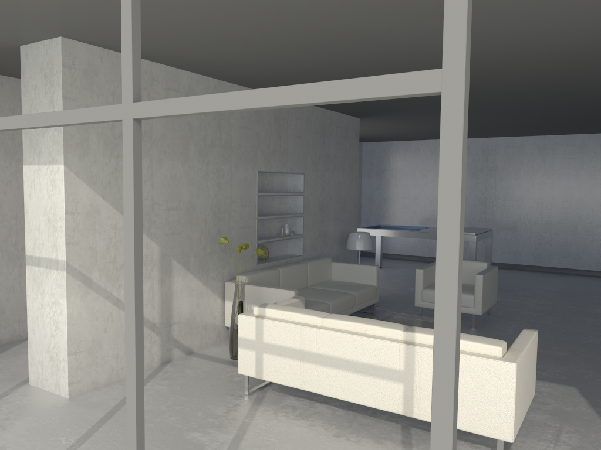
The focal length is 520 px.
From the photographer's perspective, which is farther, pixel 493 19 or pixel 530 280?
pixel 530 280

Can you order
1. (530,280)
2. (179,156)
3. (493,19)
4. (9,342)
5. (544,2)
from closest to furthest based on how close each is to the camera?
(544,2)
(493,19)
(179,156)
(9,342)
(530,280)

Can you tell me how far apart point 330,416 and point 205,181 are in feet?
7.80

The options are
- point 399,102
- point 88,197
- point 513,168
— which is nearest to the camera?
point 88,197

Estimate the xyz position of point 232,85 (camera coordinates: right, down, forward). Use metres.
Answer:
(-0.65, -1.35, 5.02)

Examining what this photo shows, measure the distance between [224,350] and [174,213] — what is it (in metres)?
1.36

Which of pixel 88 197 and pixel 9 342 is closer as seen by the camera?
pixel 88 197

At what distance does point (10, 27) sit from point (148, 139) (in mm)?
1206

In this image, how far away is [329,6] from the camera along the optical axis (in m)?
2.84

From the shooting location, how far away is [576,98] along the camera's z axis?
5.61m

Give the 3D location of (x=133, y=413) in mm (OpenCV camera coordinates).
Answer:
(-548, 619, 1707)

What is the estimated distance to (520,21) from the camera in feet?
10.1

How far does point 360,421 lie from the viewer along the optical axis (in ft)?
11.0

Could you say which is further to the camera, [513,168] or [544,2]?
[513,168]

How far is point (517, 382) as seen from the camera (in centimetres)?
280

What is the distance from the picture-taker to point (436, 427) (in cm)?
116

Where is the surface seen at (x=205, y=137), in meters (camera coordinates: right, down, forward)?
(-0.86, -0.79, 4.73)

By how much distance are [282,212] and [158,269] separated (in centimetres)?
219

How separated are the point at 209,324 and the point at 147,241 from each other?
1.14 m

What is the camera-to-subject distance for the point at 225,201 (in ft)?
16.4

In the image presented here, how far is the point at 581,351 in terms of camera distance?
488 centimetres

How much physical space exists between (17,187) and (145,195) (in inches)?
64.5

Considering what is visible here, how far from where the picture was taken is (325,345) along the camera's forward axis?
337 centimetres
